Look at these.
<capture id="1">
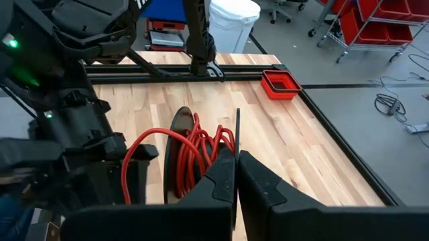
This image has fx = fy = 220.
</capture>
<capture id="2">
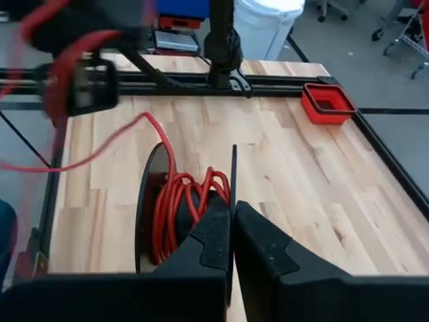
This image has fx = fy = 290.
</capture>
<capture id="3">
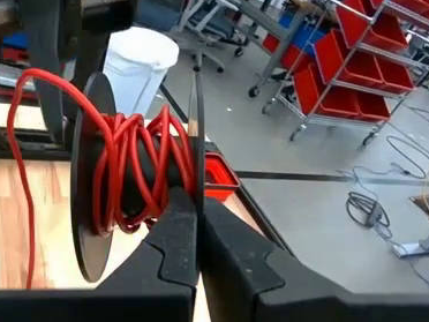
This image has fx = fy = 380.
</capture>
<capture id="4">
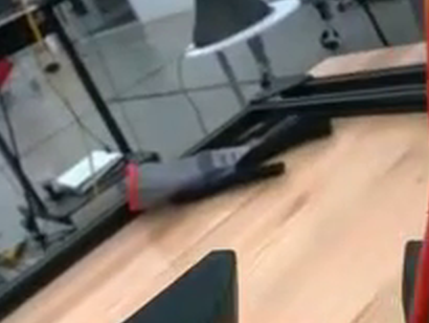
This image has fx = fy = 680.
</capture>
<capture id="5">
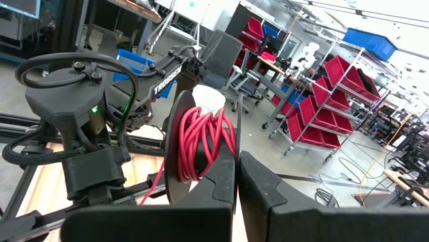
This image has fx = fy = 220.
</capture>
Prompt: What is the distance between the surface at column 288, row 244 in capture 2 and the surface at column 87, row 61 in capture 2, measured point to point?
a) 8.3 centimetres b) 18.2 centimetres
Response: b) 18.2 centimetres

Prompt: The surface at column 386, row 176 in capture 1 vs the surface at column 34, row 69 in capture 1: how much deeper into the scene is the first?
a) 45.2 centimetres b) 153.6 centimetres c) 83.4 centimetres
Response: b) 153.6 centimetres

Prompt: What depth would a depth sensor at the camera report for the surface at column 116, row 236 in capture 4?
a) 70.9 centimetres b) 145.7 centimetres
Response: a) 70.9 centimetres

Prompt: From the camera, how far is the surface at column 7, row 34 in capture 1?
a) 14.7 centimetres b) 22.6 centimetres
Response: a) 14.7 centimetres

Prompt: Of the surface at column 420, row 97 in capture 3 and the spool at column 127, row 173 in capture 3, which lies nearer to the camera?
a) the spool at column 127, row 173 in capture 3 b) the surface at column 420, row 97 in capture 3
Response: a) the spool at column 127, row 173 in capture 3

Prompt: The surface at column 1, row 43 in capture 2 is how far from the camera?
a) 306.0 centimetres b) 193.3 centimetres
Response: b) 193.3 centimetres

